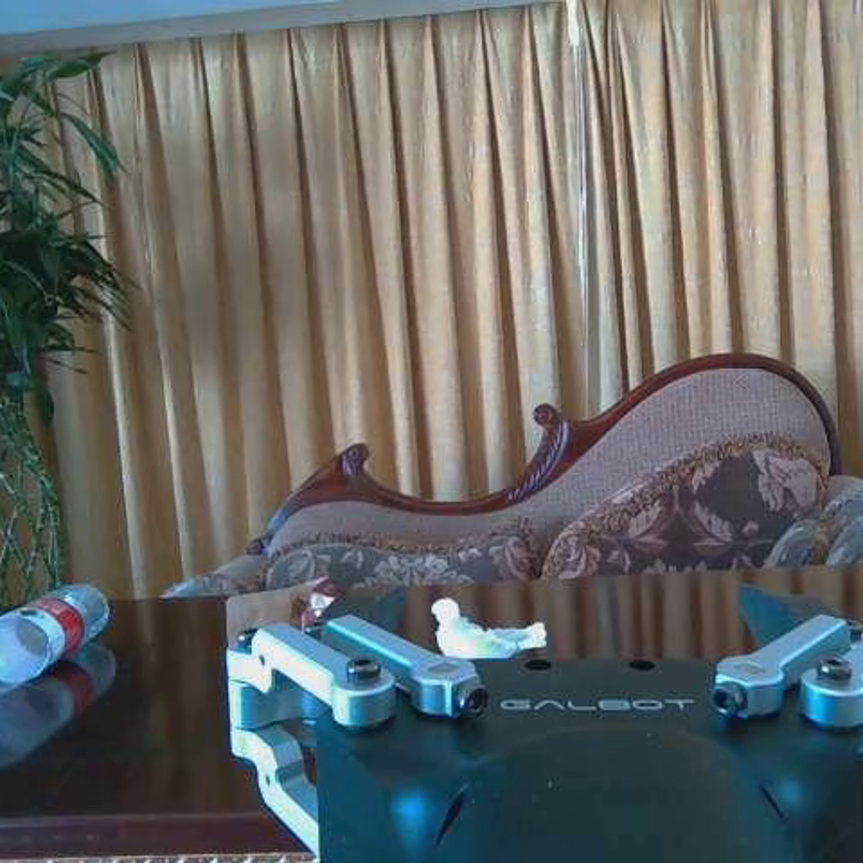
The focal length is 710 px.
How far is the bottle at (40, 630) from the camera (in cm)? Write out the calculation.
Real size ≈ 5.8 cm
Endpoints: (28, 605), (55, 662)
Size in the image = √((55 − 28)² + (662 − 605)²) = 63 px
Distance = focal length × real size ÷ size in the image = 710 × 5.8 ÷ 63 = 65.4 cm
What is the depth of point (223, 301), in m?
2.574
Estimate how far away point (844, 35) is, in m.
2.428
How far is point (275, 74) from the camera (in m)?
2.497
